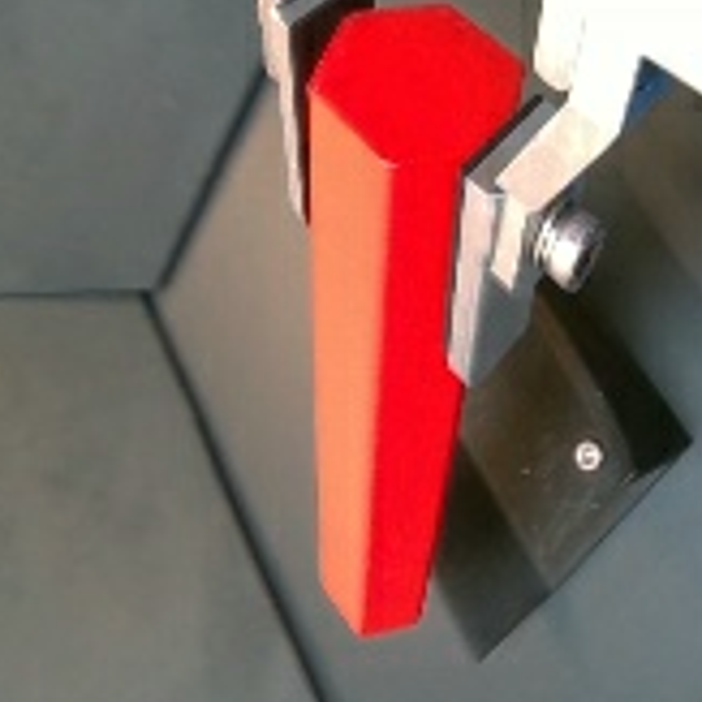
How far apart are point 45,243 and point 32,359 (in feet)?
0.199

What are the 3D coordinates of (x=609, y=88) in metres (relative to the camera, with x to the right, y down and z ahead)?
(0.034, -0.026, 0.089)

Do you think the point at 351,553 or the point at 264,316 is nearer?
the point at 351,553

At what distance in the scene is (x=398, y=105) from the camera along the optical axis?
12.1cm

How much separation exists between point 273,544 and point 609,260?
0.766 ft

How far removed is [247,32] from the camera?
0.393 meters

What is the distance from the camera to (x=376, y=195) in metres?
0.118

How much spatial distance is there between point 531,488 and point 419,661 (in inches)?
3.87

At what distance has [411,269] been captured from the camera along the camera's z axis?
127 millimetres

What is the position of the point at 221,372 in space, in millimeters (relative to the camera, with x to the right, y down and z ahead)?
(-83, 11, 436)

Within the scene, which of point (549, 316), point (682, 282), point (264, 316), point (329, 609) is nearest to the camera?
point (549, 316)

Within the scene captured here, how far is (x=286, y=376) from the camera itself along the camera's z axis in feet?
1.309

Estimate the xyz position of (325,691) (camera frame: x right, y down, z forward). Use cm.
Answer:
(-1.5, 14.8, 38.3)

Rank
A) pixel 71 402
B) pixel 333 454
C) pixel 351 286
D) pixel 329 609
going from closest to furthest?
1. pixel 351 286
2. pixel 333 454
3. pixel 329 609
4. pixel 71 402

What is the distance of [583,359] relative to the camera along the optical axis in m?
0.231

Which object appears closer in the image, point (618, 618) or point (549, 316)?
point (549, 316)

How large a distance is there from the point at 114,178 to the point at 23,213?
7.0 cm

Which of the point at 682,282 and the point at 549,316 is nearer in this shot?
the point at 549,316

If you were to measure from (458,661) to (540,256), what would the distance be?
9.98 inches

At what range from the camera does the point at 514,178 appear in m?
0.105

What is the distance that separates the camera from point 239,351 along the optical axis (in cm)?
42.4

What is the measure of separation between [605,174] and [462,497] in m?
0.122

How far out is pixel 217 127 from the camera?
1.372 ft
